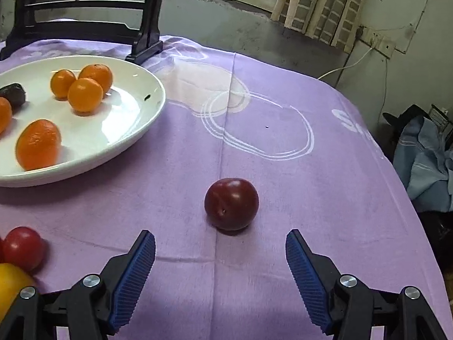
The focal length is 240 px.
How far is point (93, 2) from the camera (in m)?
0.309
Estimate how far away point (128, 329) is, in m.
0.104
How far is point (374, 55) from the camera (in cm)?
82.4
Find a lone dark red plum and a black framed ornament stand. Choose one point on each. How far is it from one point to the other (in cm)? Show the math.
Lone dark red plum: pixel (232, 204), depth: about 15.7 cm
Black framed ornament stand: pixel (85, 2), depth: about 30.6 cm
Difference in the image plane: about 43.0 cm
Depth difference = 30.6 - 15.7 = 14.9 cm
Distance = sqrt(difference in the image plane^2 + depth difference^2) = sqrt(43.0^2 + 14.9^2) = 45.5 cm
